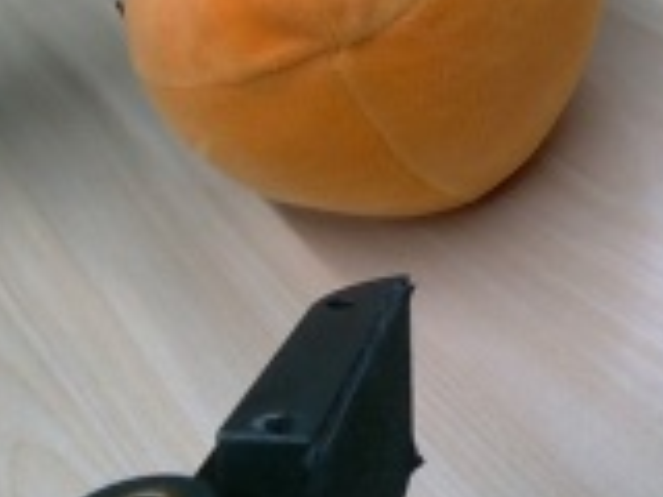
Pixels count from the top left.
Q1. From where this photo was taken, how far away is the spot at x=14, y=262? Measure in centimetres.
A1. 31.3

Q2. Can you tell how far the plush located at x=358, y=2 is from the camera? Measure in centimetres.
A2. 19.3

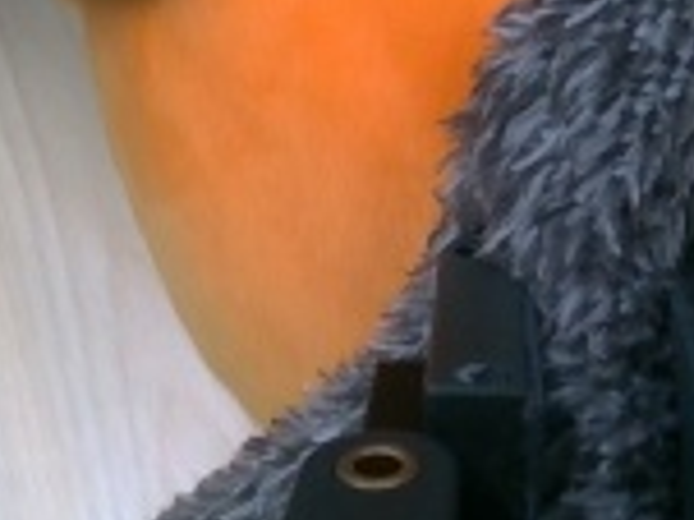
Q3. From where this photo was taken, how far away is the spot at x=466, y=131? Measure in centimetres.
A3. 9.9

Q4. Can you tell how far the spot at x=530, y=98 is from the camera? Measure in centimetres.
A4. 9.4

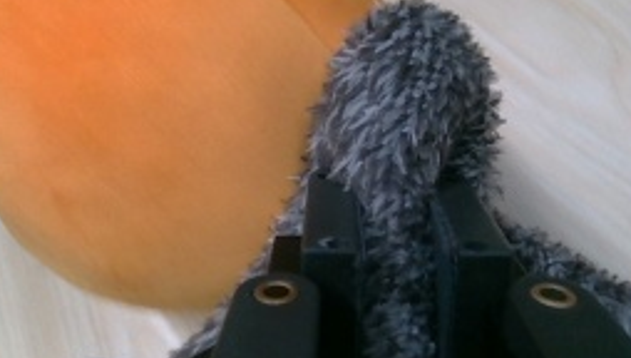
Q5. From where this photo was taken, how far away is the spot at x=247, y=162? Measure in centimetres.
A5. 10.6

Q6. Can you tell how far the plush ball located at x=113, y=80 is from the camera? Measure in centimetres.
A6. 11.6

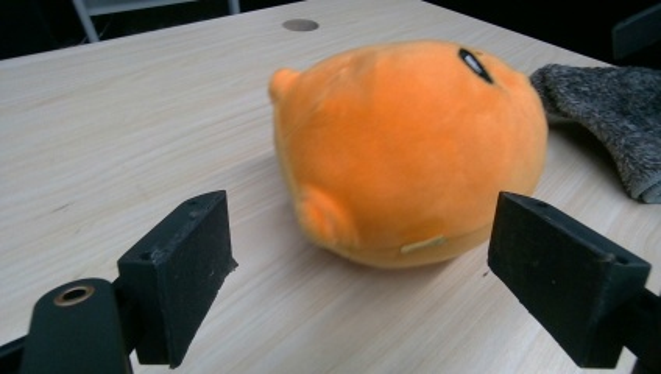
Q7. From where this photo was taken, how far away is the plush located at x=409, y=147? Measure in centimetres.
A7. 13.6

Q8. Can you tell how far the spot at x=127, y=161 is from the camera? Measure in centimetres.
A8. 24.9

